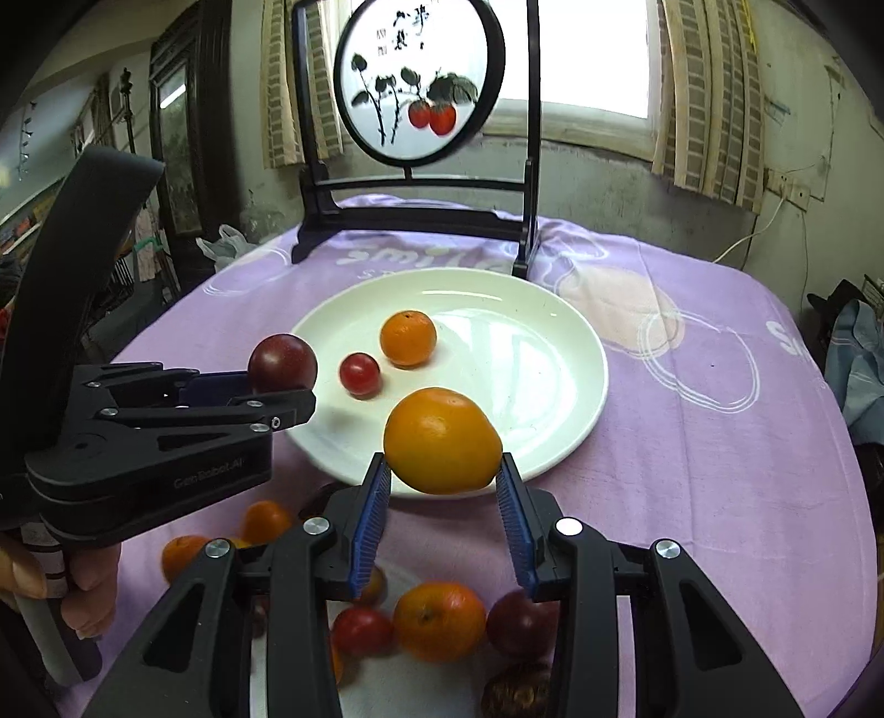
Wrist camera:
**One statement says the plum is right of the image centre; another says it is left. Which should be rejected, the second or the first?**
the first

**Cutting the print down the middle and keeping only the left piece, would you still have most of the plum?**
yes

